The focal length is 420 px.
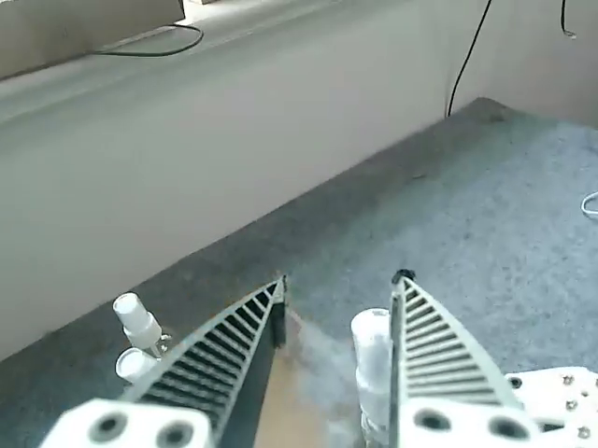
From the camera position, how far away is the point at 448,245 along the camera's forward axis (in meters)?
0.48

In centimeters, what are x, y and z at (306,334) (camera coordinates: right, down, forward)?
(0.8, 11.0, 41.8)

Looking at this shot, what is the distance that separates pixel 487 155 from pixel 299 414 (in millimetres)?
447

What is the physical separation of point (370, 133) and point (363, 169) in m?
0.06

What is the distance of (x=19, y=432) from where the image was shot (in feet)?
1.29

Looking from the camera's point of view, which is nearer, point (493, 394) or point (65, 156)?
point (493, 394)

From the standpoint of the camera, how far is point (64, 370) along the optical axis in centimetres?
44.3

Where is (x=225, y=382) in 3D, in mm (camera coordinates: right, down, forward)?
(-16, 35, 93)

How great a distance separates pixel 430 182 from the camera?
57.7cm

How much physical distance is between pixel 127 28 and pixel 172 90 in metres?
0.10

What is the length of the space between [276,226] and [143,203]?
6.77 inches

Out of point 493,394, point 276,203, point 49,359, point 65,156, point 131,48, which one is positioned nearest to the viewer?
point 493,394

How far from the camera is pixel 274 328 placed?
0.417ft

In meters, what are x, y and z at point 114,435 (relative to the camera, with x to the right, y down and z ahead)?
(-0.032, 0.037, 0.074)

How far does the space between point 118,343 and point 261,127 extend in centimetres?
29.8

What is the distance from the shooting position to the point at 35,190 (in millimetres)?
413

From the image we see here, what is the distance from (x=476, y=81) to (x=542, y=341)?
48.9 cm

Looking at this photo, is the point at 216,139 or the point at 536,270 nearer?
the point at 536,270

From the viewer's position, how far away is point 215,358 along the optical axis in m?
0.10

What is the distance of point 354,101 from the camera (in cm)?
58.8

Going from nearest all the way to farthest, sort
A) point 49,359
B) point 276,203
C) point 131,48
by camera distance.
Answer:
point 131,48
point 49,359
point 276,203

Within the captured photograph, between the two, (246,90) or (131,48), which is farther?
(246,90)

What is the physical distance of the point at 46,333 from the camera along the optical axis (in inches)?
18.96
